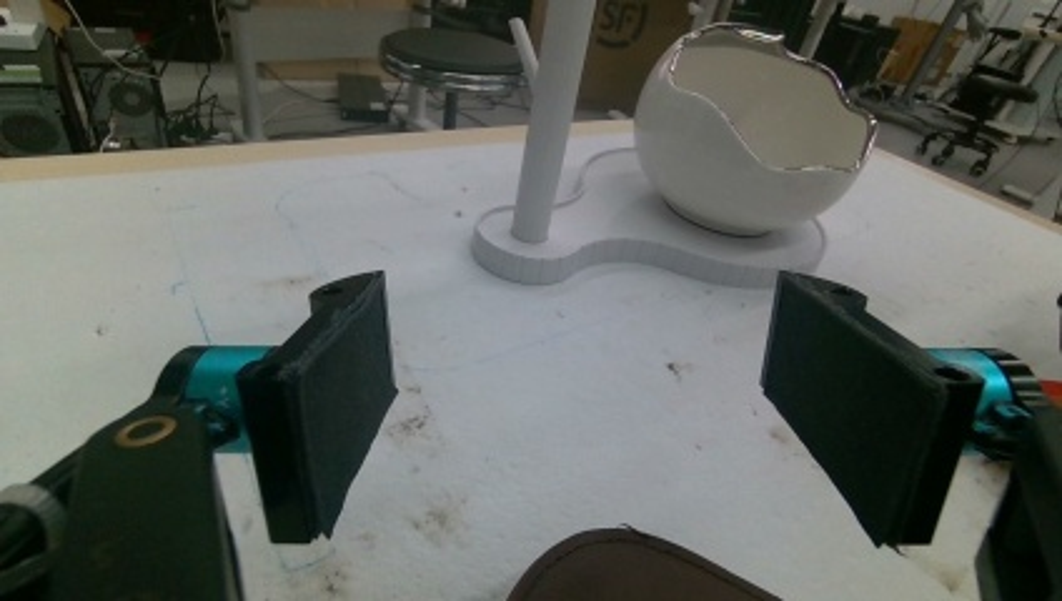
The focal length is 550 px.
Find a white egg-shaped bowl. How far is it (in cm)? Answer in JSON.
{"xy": [712, 133], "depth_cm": 28.5}
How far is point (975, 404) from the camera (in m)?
0.066
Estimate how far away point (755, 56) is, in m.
0.341
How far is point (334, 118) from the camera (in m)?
2.066
